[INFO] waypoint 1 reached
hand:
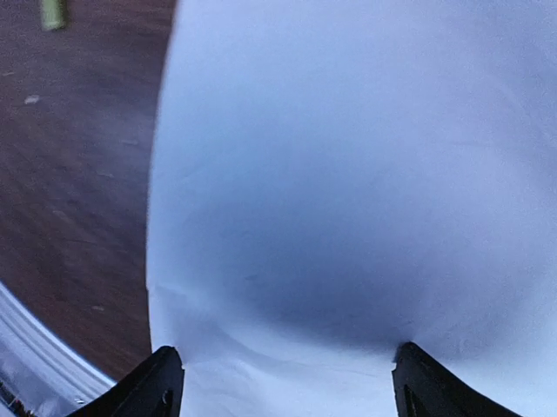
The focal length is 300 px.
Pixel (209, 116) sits 0.071 metres from the camera.
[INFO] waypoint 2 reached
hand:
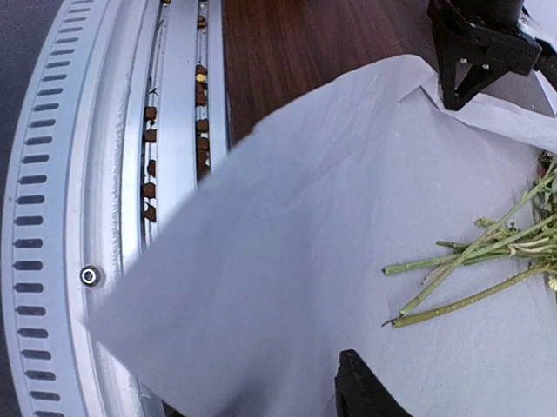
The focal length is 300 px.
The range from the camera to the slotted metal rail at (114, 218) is 0.128 metres.
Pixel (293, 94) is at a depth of 0.187 metres.
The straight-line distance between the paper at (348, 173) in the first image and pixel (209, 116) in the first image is 0.038 metres.
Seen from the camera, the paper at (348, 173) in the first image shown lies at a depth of 0.070 metres.
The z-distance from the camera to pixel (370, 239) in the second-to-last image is 0.076 metres.
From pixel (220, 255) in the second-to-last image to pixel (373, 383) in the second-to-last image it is 0.078 metres.
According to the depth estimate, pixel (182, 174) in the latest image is 0.148 metres from the camera.
